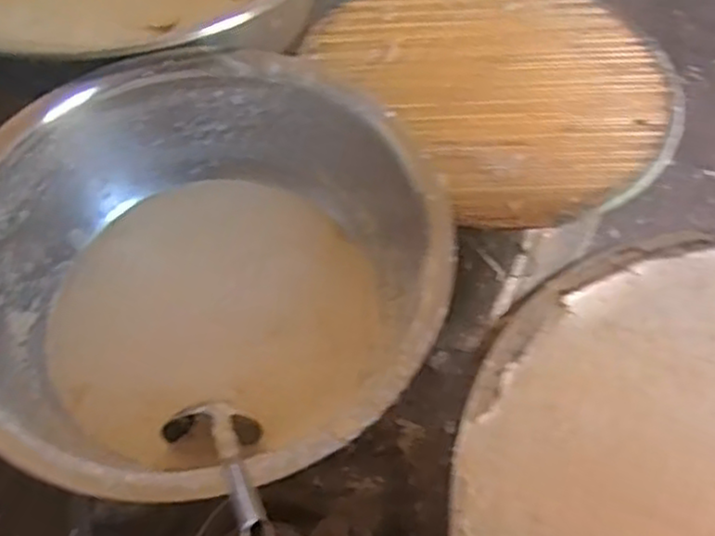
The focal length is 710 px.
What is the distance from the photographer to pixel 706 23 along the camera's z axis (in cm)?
208.7

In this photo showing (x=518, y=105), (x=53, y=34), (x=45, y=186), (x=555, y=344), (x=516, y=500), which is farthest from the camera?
(x=518, y=105)

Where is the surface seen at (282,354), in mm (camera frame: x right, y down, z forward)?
(-98, 110, 919)

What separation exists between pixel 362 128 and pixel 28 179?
0.42 meters

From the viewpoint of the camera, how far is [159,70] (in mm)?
888

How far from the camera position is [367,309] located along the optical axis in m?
0.90

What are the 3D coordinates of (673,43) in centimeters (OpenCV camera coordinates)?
(93.6, -67.2, 213.6)

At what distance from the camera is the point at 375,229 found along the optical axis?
3.015 ft

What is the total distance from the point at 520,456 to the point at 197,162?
0.64 metres

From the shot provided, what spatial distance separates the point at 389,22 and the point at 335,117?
16.16 inches

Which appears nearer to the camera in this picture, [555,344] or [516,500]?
[516,500]

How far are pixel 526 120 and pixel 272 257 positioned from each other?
1.520 ft

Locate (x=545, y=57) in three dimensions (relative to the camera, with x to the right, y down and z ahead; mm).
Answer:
(316, -357, 1204)

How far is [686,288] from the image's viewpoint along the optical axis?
698 mm

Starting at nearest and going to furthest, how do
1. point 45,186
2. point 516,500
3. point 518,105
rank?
point 516,500
point 45,186
point 518,105

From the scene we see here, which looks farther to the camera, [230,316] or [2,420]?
[230,316]

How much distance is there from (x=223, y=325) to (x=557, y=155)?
0.55 m

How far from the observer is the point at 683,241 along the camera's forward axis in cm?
73.3

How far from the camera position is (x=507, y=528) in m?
0.57

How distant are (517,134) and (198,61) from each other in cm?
49.7

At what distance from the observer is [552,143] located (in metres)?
1.09

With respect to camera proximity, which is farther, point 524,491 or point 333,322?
point 333,322

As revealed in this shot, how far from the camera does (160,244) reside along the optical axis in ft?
3.18
